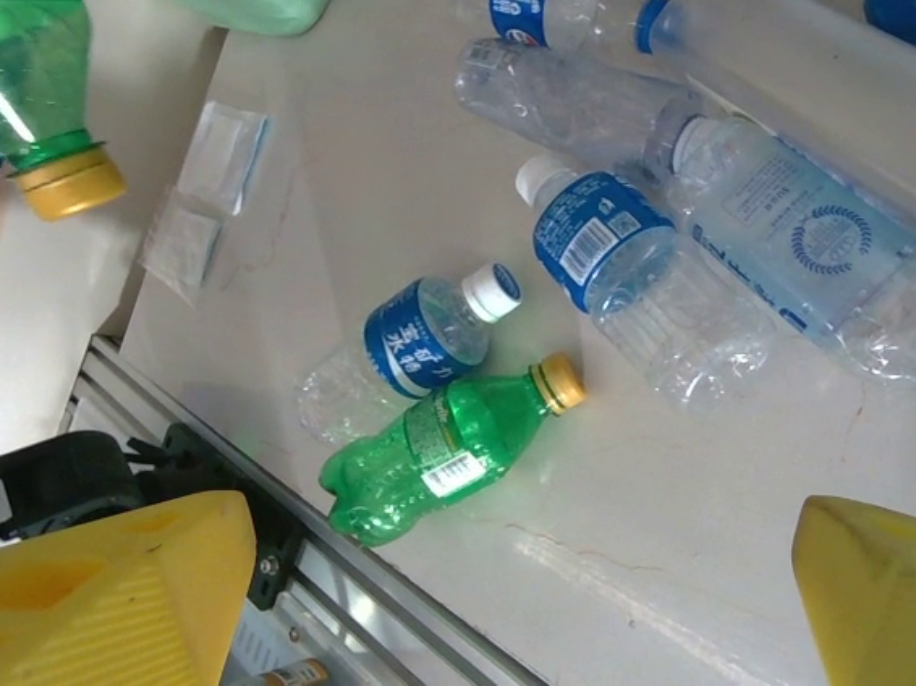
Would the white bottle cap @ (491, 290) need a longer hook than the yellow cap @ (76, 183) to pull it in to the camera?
Yes
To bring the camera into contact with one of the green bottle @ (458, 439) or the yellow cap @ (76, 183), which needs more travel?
The green bottle
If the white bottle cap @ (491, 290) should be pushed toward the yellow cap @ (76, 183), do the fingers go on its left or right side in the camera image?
Right
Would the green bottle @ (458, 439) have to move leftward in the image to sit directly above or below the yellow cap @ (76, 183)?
Yes
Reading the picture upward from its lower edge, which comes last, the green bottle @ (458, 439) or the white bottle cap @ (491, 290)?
The white bottle cap
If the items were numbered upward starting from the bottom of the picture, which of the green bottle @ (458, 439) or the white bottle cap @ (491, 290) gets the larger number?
The white bottle cap
